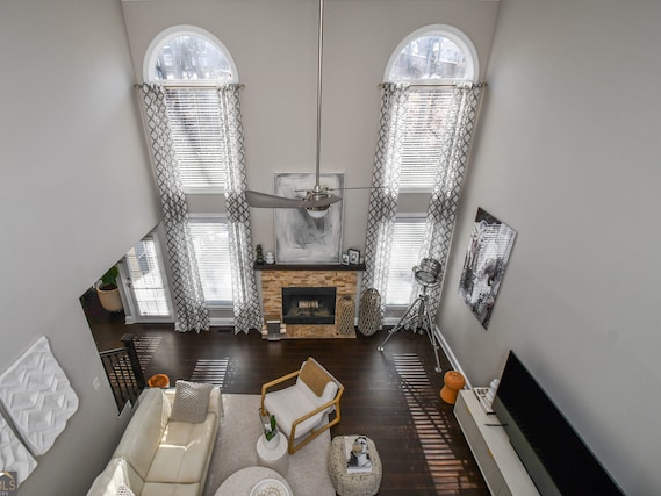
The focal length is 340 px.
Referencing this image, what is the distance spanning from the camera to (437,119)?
5.27 meters

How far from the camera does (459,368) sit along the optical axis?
5.66 metres

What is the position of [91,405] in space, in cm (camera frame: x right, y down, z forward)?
(-271, 179, 369)

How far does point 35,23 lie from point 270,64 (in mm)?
2648

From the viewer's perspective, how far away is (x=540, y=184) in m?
3.79

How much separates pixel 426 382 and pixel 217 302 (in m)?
3.96

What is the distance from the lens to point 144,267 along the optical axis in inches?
238

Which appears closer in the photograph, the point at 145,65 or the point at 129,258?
the point at 145,65

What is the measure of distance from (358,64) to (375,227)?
2477 millimetres

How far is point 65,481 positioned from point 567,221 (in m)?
5.55

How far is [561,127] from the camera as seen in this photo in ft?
11.5

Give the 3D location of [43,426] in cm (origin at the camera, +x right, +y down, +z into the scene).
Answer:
(-255, 159, 289)

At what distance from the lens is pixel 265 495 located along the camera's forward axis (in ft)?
11.4

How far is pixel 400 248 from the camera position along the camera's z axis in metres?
6.13

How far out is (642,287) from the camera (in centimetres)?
261

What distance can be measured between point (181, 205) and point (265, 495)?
13.8ft

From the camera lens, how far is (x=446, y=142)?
208 inches

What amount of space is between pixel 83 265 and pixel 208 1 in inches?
147

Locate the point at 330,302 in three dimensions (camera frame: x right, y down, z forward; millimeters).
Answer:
(-13, 1018, 6299)

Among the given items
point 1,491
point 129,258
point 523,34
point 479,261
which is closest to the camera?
point 1,491

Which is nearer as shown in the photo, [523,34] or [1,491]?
[1,491]

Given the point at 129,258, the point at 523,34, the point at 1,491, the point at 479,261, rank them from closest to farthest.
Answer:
the point at 1,491, the point at 523,34, the point at 479,261, the point at 129,258

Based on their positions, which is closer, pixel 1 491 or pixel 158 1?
pixel 1 491
